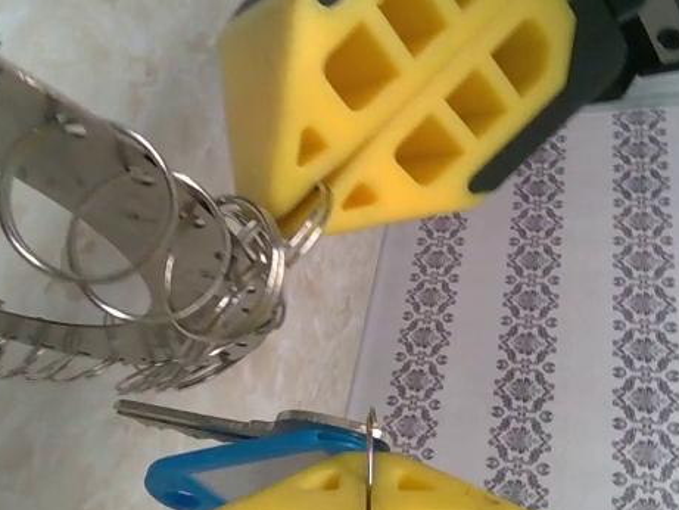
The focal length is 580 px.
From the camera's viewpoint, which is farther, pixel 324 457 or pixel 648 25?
pixel 648 25

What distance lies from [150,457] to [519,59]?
0.385m

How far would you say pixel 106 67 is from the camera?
373 mm

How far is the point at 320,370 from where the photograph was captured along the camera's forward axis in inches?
25.31

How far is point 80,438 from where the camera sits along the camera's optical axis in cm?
35.3

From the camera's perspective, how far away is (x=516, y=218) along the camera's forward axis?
81.0 cm

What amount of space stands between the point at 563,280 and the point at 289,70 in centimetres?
71.7

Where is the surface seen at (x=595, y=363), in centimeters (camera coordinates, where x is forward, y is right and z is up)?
(66.9, 30.4, -12.9)

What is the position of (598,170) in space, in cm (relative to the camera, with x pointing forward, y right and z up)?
(80.3, 36.7, 12.0)

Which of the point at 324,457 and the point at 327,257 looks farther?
the point at 327,257

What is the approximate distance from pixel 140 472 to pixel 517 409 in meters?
0.445

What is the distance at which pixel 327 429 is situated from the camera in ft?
0.309

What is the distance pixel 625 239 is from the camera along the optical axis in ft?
2.413

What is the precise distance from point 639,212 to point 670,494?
13.93 inches

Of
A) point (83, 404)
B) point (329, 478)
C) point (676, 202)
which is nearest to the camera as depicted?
point (329, 478)

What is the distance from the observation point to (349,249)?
28.20 inches

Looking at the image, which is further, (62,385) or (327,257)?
(327,257)

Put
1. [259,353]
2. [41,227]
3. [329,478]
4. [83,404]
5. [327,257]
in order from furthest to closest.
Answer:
[327,257], [259,353], [83,404], [41,227], [329,478]

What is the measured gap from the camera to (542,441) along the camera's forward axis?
64.5 centimetres

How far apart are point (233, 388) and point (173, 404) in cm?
7.6

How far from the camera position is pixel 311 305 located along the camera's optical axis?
62.5 centimetres

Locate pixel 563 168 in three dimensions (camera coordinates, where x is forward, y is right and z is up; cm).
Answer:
(82.6, 32.4, 12.5)

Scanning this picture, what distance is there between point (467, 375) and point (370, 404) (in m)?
0.130
